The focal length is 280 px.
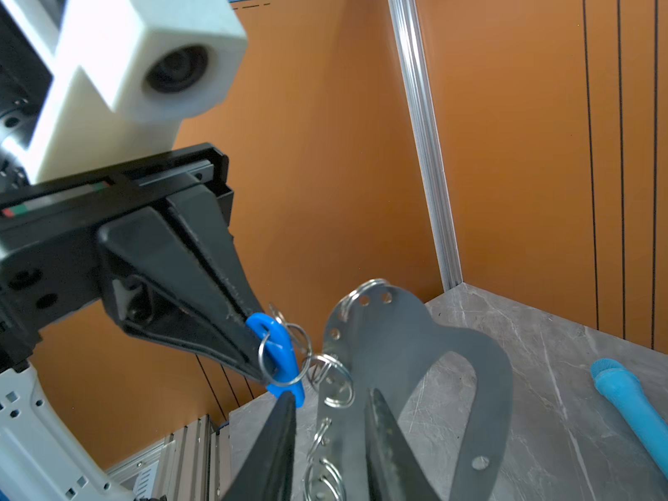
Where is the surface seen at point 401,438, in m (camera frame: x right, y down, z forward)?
(0.017, 0.044, 0.072)

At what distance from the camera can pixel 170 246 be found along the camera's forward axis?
0.11 meters

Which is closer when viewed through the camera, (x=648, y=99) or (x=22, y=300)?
(x=22, y=300)

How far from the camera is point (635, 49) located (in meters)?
0.38

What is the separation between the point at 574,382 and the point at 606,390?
0.06 metres

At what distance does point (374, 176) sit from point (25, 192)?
67.5cm

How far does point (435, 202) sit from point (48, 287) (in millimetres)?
797

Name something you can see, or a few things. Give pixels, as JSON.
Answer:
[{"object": "keyring", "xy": [282, 354]}]

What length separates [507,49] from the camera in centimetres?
51.3

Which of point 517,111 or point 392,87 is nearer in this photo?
point 517,111

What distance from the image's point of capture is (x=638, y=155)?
41.2 centimetres

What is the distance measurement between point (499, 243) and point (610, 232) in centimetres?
21.4

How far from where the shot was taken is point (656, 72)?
37.1 centimetres

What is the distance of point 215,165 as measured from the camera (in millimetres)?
150

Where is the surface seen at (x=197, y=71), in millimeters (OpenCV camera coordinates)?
(-39, -48, 78)

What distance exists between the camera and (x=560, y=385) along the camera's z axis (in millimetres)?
472

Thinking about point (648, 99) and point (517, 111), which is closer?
point (648, 99)

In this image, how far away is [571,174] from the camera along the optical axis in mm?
495
